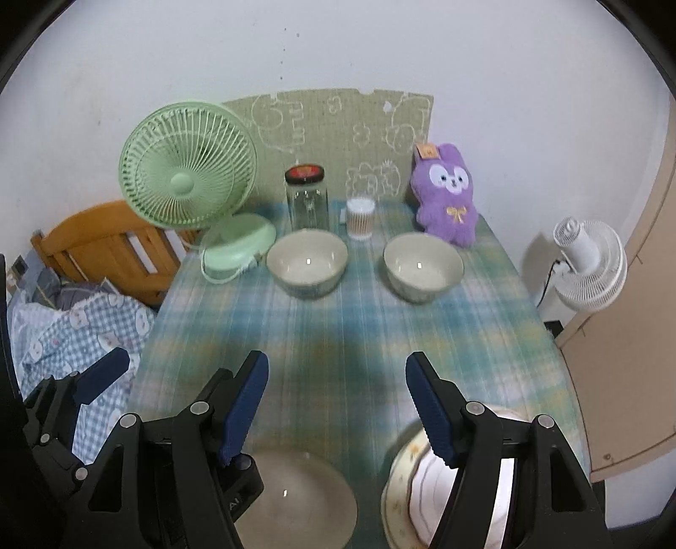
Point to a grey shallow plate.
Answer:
[304, 494]

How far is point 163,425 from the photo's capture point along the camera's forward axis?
66mm

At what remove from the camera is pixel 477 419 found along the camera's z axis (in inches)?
2.60

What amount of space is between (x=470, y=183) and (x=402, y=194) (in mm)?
173

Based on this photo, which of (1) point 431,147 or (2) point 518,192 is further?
(2) point 518,192

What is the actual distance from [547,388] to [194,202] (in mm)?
603

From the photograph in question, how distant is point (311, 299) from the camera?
1.377 feet

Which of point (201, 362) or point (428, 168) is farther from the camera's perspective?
point (428, 168)

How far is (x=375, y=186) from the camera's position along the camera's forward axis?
0.57m

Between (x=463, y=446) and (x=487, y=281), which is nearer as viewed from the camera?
(x=463, y=446)

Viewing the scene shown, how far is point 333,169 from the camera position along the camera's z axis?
53.6cm

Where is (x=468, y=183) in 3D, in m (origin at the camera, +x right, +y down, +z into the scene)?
(0.276, -0.221, 0.457)

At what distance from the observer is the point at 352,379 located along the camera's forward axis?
0.33 meters

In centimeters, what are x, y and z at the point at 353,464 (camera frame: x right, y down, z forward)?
(2.1, 20.4, 25.4)

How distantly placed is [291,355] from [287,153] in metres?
0.42

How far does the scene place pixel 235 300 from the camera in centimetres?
42.2

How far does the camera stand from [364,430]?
28.2 cm

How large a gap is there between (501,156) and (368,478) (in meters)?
0.69
